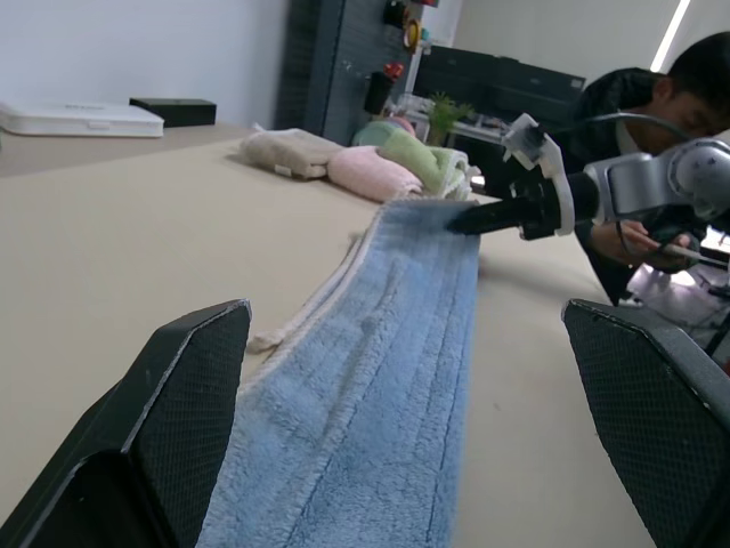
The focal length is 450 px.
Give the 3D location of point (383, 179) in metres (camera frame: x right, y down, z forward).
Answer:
(0.026, -0.130, 0.607)

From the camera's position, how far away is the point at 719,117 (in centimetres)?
80.4

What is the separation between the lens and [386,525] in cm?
16.4

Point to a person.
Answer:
[654, 130]

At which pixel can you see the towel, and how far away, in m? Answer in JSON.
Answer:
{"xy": [376, 401], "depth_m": 0.223}

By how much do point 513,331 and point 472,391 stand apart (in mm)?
102

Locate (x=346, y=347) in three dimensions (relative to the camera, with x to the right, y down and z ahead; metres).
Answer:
(-0.010, 0.041, 0.261)

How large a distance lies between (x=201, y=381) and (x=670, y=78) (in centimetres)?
105.7

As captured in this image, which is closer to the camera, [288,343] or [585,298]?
[288,343]

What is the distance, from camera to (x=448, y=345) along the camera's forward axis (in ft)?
0.97

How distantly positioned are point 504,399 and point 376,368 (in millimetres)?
81

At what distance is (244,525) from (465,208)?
0.36 metres

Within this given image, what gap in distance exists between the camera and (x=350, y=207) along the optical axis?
56.3 centimetres

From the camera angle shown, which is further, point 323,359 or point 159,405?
point 323,359

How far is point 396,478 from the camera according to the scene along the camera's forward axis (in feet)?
0.61

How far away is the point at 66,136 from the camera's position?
57.2 centimetres

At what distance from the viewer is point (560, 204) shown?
0.39 m

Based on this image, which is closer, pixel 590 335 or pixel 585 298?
pixel 590 335

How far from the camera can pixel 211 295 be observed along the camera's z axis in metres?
0.29
